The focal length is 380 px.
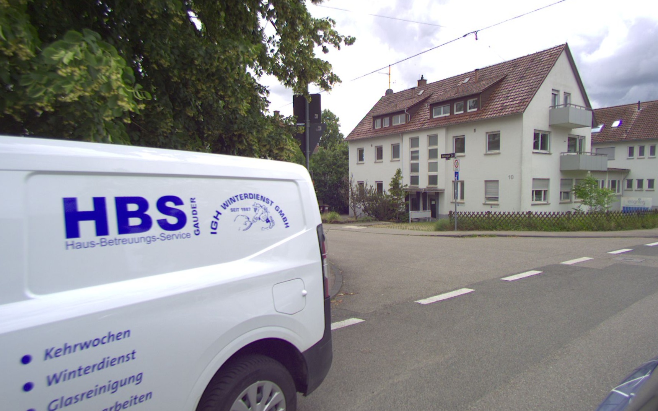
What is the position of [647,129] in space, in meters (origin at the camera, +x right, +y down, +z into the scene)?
(30.78, -7.10, 37.41)

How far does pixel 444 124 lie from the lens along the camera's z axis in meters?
26.6

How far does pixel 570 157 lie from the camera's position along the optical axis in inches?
979

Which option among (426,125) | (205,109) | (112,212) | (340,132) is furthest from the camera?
(340,132)

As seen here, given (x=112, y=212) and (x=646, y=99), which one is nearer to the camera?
(x=112, y=212)

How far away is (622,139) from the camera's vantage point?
38542 millimetres

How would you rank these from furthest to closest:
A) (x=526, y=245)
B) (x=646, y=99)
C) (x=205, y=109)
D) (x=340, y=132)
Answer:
(x=340, y=132)
(x=646, y=99)
(x=526, y=245)
(x=205, y=109)

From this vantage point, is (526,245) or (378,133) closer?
(526,245)

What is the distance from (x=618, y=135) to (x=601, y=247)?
35044 millimetres

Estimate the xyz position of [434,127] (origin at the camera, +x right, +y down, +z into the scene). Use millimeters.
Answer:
(7642, -5479, 27761)

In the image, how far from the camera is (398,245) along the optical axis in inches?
539

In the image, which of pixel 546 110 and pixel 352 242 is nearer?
pixel 352 242

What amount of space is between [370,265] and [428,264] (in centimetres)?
145

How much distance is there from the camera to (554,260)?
9.84 metres

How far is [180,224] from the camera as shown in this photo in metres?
1.93

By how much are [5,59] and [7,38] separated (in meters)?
0.26

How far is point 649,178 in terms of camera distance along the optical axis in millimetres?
37206

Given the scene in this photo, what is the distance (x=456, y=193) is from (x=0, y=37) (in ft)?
89.0

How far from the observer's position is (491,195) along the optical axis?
2464 centimetres

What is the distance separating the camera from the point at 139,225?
1.76 m

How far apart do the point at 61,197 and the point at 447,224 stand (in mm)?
18944

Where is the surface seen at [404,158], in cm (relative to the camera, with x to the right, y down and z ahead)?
(598, -360, 3036)

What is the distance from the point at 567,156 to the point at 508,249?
17.1 meters
